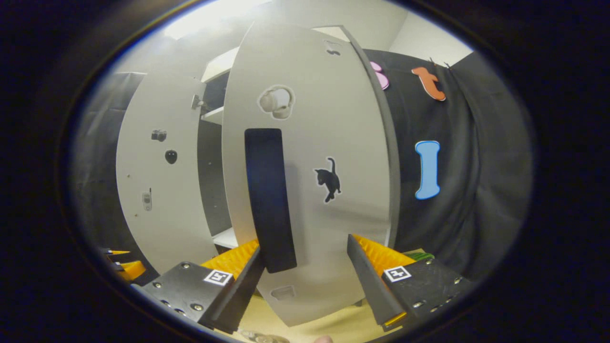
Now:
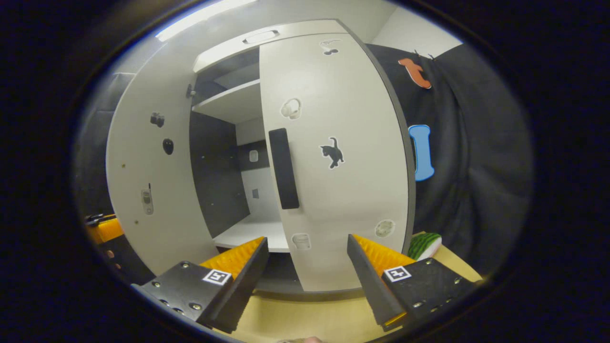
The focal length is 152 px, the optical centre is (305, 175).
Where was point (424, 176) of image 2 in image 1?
[428, 194]
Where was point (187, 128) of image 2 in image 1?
[194, 137]
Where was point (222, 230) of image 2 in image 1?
[222, 229]
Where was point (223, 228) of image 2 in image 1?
[223, 228]
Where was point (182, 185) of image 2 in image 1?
[188, 189]
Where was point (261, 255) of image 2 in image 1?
on the gripper
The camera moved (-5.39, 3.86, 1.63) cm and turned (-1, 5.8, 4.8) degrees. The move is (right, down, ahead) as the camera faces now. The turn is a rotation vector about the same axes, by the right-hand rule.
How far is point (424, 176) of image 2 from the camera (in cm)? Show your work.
In image 1: (428, 194)
Lens distortion: too large to triangulate
Estimated depth ≈ 56.2 cm
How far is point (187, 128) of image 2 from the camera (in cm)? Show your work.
In image 1: (194, 137)
Lens distortion: too large to triangulate
Estimated depth ≈ 30.0 cm
